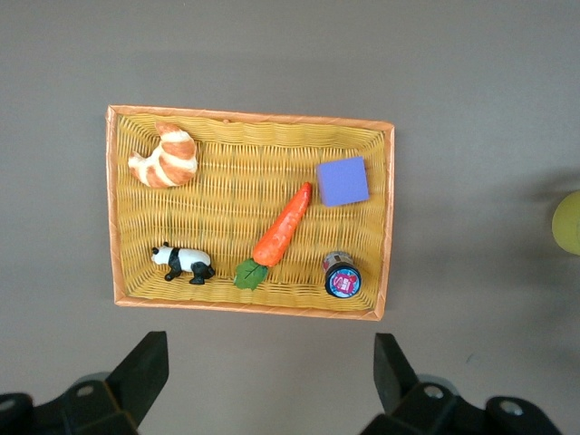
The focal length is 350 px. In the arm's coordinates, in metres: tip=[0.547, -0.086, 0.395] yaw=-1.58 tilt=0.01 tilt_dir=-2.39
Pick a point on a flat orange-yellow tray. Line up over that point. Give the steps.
Flat orange-yellow tray: pixel (249, 116)
Where the gripper would land: (284, 240)
Offset right in the picture ≈ -0.044 m
Offset up in the picture ≈ 0.176 m
Picture right, in the arm's axes = (cos(yaw), sin(yaw)) = (cos(-1.58), sin(-1.58)) = (-0.009, -1.000)
Picture up, in the arm's axes = (-sin(yaw), cos(yaw)) = (1.000, -0.009)
Move = offset right * picture right + offset up * picture up = -0.044 * (-0.009, -1.000) + 0.176 * (1.000, -0.009) = (0.176, 0.042) m
New position = tip + move = (0.547, -0.086) + (0.176, 0.042) = (0.723, -0.044) m
Distance to move = sqrt(0.176^2 + 0.042^2) = 0.181 m
Lined up before the move (within 0.02 m)? 0.181 >= 0.02, so no
